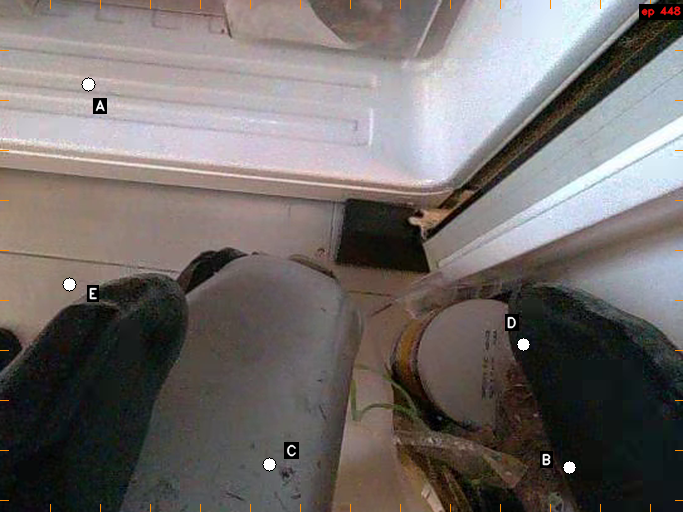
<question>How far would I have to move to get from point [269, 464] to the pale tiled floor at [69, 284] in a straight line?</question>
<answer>512 millimeters</answer>
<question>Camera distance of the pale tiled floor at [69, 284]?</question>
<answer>531 millimeters</answer>
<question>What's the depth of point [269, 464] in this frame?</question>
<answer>100 millimeters</answer>
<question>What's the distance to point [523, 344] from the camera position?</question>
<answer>100 millimeters</answer>
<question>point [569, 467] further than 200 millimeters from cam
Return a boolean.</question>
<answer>false</answer>
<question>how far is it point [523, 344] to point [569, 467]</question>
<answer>23 millimeters</answer>
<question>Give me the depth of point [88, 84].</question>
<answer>416 millimeters</answer>
